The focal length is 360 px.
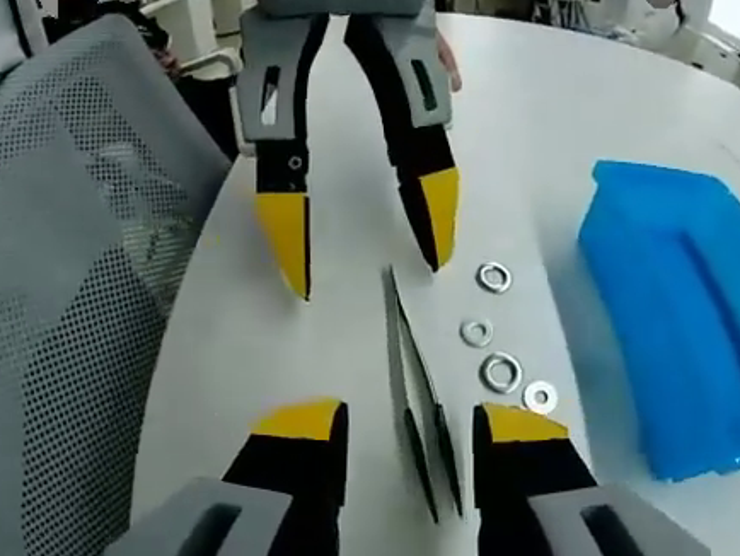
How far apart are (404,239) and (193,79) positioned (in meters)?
0.918

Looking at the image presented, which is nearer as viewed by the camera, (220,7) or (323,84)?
(323,84)

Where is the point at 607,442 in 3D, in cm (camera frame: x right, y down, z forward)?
(10.3, 7.8, 12.4)

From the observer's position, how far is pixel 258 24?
0.406 ft

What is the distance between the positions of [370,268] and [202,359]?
3.95 inches

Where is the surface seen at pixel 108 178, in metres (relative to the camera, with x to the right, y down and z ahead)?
(-0.172, -0.058, 0.182)

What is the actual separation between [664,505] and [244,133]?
25.1cm

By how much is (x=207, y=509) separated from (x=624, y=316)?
182 mm

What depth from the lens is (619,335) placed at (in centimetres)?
14.9

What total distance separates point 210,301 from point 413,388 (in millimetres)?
115

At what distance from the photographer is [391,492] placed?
124 mm

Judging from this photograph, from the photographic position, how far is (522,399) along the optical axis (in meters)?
0.143

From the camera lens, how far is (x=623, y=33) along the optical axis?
1316 millimetres

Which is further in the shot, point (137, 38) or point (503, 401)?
point (137, 38)

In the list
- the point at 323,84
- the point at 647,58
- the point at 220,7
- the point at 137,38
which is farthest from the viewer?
the point at 220,7

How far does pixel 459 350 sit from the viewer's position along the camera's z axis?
0.161 meters

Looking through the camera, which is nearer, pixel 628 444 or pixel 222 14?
pixel 628 444

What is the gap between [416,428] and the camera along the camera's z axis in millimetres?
140

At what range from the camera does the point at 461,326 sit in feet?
0.549

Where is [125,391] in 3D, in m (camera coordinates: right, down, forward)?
(-0.152, 0.072, 0.177)

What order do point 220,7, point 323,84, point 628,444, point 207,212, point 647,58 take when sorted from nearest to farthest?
point 628,444
point 207,212
point 323,84
point 647,58
point 220,7

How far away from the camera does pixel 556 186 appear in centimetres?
22.8

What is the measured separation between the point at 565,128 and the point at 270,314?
29.7 cm
